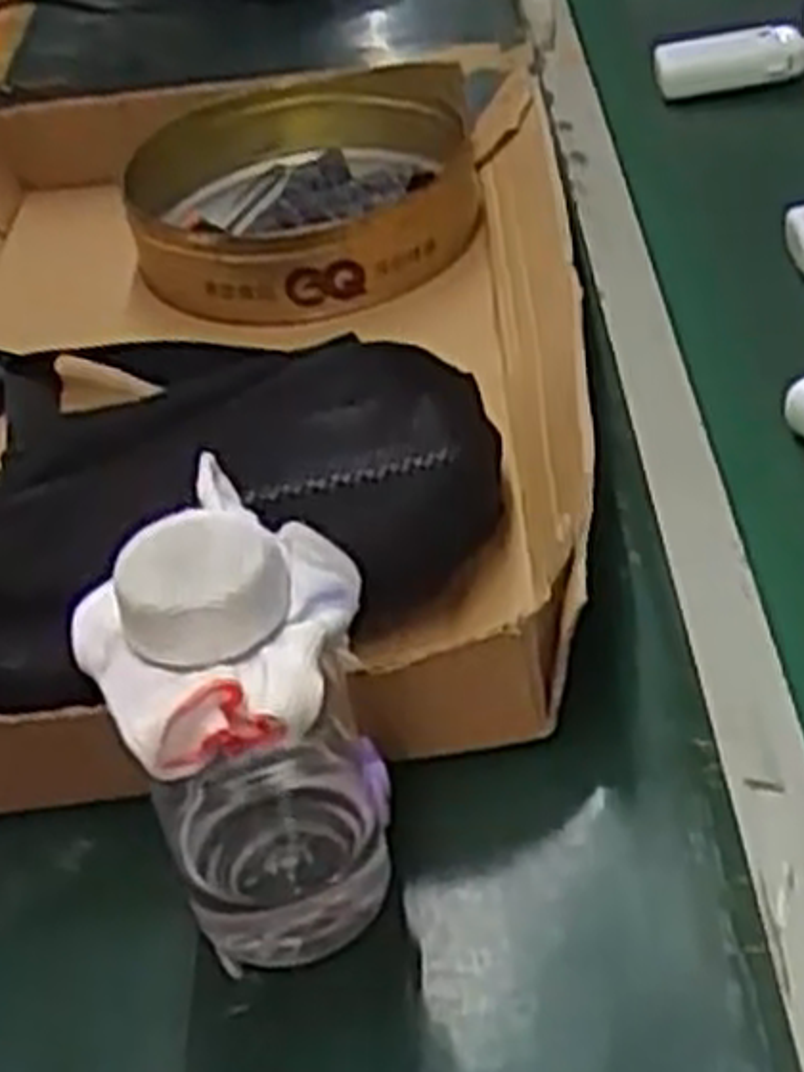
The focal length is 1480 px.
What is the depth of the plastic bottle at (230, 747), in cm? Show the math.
Endpoints: (169, 513), (363, 931)
Physical size: about 13.3 cm
Size in pixels = sqrt((363 - 169)^2 + (931 - 513)^2) = 461 px
Depth = focal length * physical size / size in pixels = 1480 * 13.3 / 461 = 42.7 cm
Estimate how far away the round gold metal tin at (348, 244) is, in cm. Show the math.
Endpoints: (129, 231), (476, 172)
Physical size: about 18.9 cm
Size in pixels = sqrt((476 - 129)^2 + (231 - 172)^2) = 352 px
Depth = focal length * physical size / size in pixels = 1480 * 18.9 / 352 = 79.5 cm
